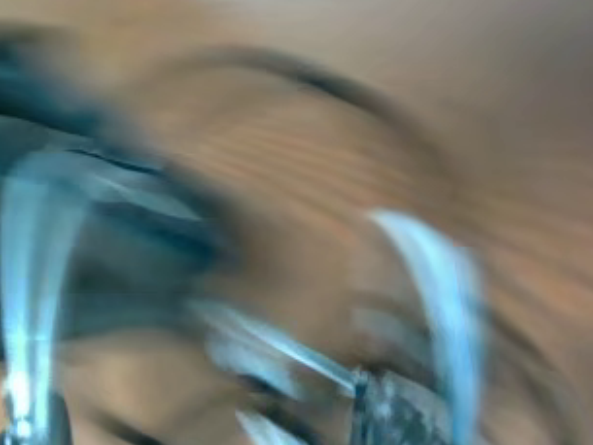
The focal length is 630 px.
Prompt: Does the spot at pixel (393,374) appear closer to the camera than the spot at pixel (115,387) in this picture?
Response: yep

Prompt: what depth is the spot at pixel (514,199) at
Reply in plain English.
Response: The spot at pixel (514,199) lies at roughly 0.335 m from the camera.

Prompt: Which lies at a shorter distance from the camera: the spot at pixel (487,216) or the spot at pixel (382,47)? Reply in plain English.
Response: Of the spot at pixel (487,216) and the spot at pixel (382,47), the shallower in depth is the spot at pixel (487,216).

